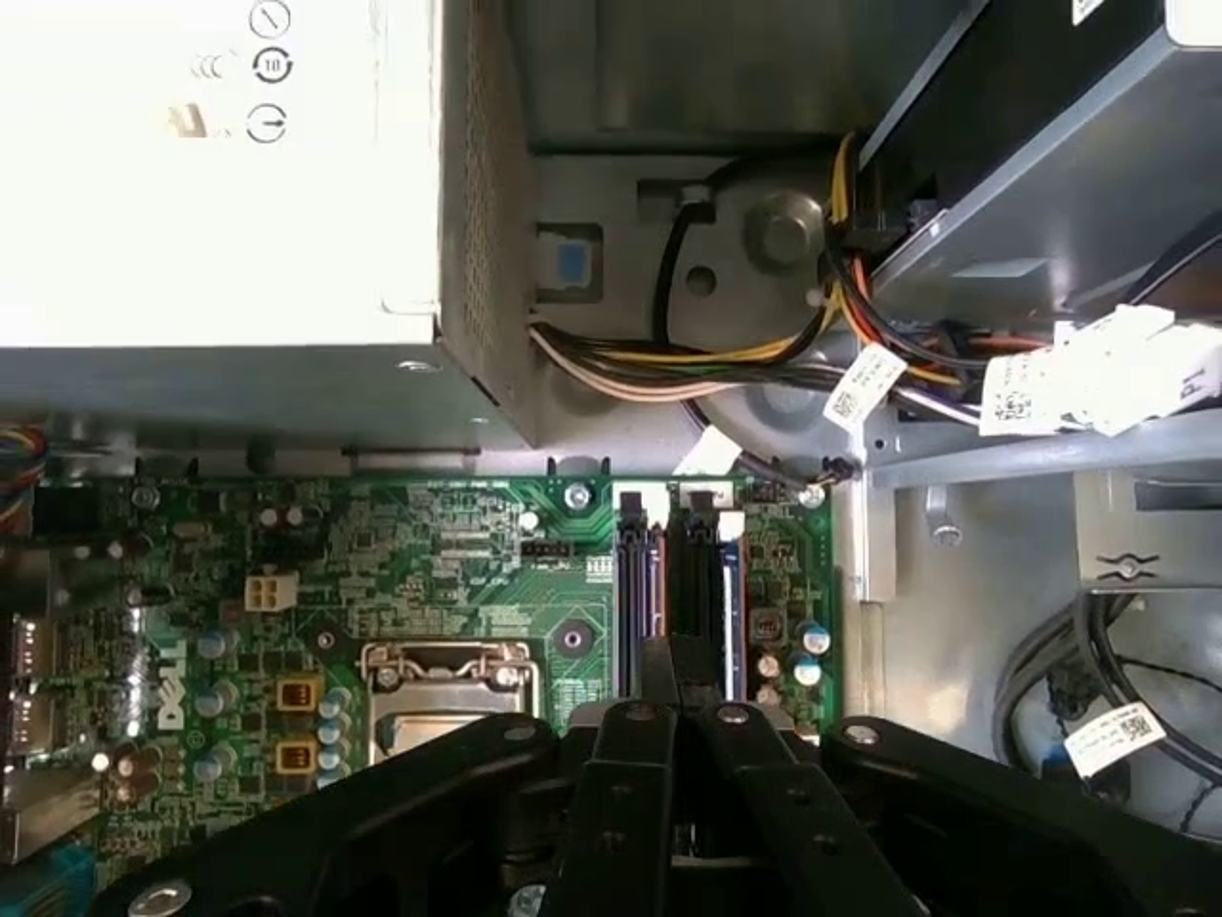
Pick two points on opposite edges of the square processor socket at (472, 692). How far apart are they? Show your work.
True span ≈ 5.1 cm
Opposite edges: (368, 702), (539, 686)
Apparent span = √((539 - 368)² + (702 - 686)²) = 172 px
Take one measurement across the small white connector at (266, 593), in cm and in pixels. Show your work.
True span ≈ 1.4 cm
Opposite edges: (245, 593), (296, 593)
Apparent span = 296 - 245 = 51 px
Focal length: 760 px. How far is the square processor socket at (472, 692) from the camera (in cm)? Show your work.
Distance from the camera = focal length · true span / apparent span = 760 · 5.1 / 172 = 22.5 cm
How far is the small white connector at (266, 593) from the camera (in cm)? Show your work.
Distance from the camera = focal length · true span / apparent span = 760 · 1.4 / 51 = 20.9 cm
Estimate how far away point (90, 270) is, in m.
0.091
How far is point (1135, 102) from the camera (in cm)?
10.6
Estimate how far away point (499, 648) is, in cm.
22.8
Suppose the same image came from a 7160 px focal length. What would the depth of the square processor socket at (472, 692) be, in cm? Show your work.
Distance from the camera = focal length · true span / apparent span = 7160 · 5.1 / 172 = 212.3 cm
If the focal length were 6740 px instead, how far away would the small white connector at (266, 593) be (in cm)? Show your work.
Distance from the camera = focal length · true span / apparent span = 6740 · 1.4 / 51 = 185.0 cm
